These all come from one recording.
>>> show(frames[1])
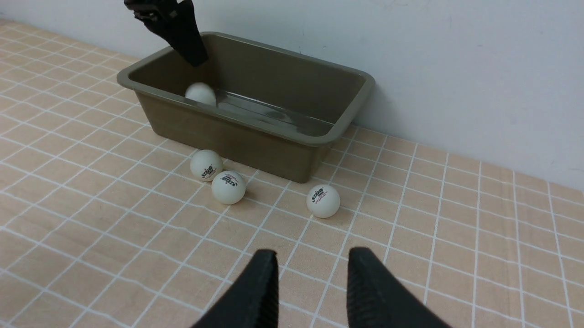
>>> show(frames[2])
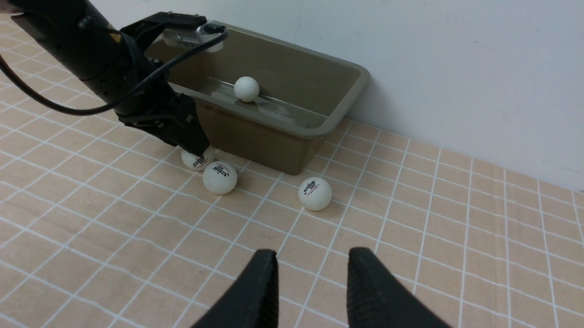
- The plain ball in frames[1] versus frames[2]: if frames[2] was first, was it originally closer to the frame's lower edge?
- no
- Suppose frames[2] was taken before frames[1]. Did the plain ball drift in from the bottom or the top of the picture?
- the top
